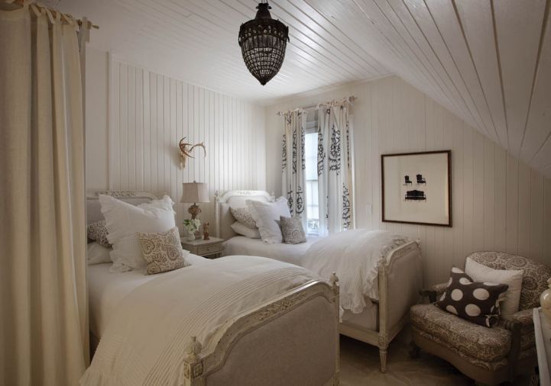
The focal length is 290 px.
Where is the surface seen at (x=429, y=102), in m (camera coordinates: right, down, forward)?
(1.65, -0.97, 3.08)

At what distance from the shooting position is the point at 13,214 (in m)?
1.42

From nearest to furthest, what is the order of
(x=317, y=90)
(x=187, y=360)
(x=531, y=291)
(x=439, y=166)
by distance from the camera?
(x=187, y=360), (x=531, y=291), (x=439, y=166), (x=317, y=90)

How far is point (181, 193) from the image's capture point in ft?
11.6

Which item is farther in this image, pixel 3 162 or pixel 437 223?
pixel 437 223

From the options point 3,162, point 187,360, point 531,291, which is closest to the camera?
point 187,360

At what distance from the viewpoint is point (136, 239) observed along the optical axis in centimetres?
212

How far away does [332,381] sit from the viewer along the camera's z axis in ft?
5.62

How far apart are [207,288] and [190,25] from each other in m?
2.03

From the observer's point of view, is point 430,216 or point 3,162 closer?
point 3,162

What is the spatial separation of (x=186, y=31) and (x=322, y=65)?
1.43 m

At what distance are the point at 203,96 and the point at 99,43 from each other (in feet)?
4.35

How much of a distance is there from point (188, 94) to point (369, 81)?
2.24 m

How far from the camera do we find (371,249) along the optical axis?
97.8 inches

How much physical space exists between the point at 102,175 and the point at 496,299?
11.7 feet

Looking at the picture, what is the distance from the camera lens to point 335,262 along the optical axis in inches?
101

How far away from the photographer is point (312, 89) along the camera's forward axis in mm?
3912

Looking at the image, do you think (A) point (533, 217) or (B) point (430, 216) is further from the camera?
(B) point (430, 216)

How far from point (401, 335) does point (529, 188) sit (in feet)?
5.97

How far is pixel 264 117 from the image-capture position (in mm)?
4652

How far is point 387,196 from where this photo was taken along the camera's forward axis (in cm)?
336

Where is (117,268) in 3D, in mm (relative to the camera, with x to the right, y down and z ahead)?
(-1120, 538, 2037)

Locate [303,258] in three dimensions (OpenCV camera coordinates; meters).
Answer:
(0.27, 0.65, 2.86)
